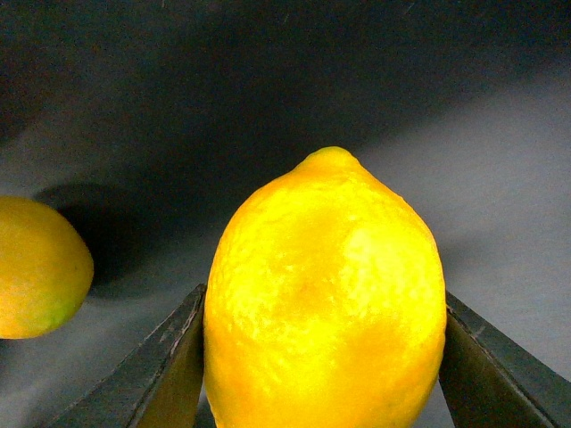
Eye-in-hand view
farther object (the surface at (515,324) | the surface at (168,294)): surface at (168,294)
the surface at (292,371) camera depth (centimetres): 7
the surface at (89,149) / the surface at (515,324) distance (centimetres): 24
the surface at (332,176) camera depth (centimetres): 8
farther object (the surface at (89,149) | the surface at (387,20)): surface at (89,149)
viewer distance to the surface at (230,34) (centimetres): 19
